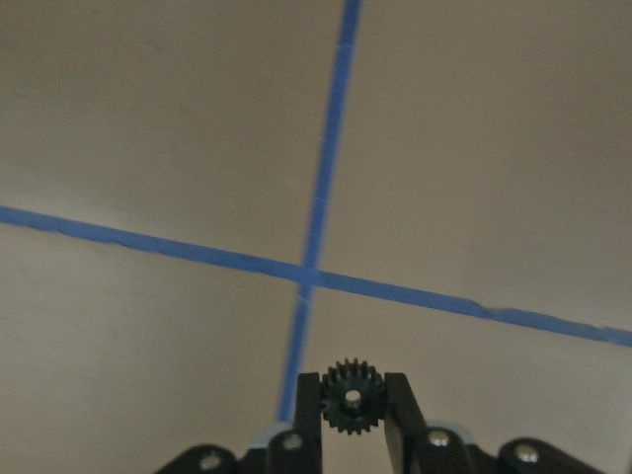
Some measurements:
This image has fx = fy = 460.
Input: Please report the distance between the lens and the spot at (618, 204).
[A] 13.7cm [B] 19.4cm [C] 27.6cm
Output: C
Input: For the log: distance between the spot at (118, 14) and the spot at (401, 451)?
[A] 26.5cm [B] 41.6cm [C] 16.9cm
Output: A
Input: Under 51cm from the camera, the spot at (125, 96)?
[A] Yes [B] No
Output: A
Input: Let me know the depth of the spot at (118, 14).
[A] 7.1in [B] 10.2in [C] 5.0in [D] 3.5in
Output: B
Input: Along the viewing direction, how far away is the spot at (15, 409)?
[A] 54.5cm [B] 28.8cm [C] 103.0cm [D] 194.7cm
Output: B
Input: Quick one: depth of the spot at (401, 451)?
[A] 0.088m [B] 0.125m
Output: B
